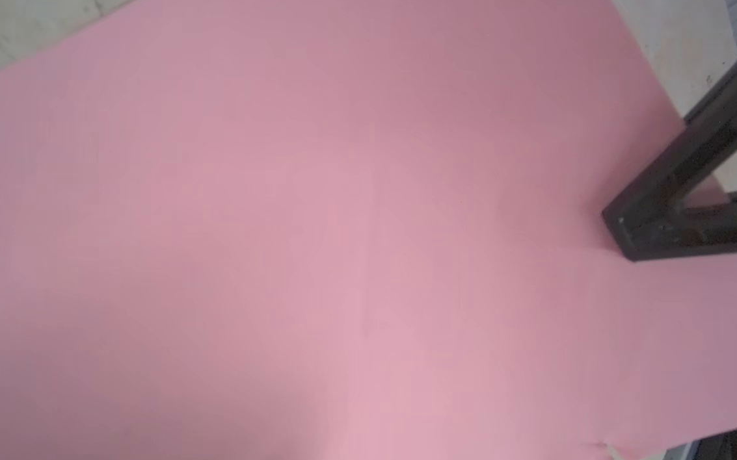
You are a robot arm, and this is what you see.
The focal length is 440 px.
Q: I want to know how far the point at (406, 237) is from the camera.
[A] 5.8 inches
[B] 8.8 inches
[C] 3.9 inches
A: A
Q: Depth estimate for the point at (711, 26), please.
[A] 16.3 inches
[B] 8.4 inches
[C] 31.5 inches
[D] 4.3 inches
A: A
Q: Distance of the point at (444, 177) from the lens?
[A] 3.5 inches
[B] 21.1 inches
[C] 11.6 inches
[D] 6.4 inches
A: D
